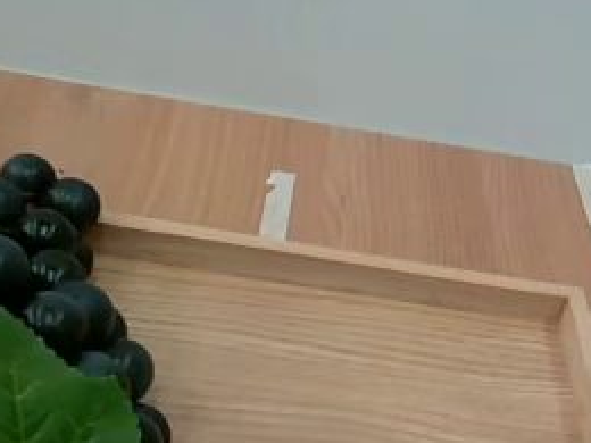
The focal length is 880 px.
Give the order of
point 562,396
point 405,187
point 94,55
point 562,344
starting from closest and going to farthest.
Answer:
point 562,396
point 562,344
point 405,187
point 94,55

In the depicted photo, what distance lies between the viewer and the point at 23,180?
338mm

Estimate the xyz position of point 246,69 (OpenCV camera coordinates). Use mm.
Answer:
(-24, -80, 484)

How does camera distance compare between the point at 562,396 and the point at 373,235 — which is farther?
the point at 373,235

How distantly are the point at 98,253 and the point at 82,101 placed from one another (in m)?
0.146

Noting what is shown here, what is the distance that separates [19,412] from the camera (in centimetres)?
22.4

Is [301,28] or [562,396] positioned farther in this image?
[301,28]

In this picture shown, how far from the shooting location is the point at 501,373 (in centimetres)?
32.6

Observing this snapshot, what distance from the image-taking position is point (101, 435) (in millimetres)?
230

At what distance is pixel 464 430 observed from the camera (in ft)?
0.981

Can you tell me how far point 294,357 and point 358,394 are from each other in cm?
2.8

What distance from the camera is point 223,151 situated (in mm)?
456

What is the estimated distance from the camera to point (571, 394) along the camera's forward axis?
0.319 meters

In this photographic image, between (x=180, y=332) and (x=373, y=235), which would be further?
(x=373, y=235)

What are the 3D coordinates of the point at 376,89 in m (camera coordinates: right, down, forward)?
(0.044, -0.070, 0.483)

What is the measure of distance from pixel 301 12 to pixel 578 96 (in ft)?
0.506

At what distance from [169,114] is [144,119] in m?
0.014

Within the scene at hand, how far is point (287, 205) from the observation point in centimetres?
42.1

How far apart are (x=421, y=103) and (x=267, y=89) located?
0.275ft

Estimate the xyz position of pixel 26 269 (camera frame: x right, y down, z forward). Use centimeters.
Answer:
(-7.6, 1.4, 26.1)

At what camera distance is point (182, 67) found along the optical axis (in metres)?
0.487

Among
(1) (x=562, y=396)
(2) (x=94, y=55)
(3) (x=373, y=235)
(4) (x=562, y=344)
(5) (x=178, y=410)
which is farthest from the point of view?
(2) (x=94, y=55)

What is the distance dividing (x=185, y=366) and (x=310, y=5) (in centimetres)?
22.6
